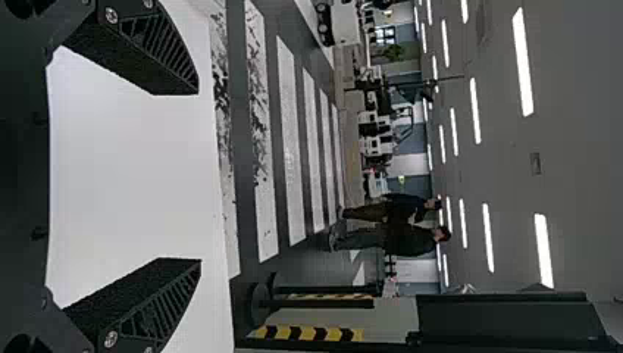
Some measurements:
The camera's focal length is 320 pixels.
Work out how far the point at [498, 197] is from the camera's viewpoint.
5.23 m

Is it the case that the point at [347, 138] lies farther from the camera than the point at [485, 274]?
yes

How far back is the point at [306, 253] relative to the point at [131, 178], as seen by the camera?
3.33 m

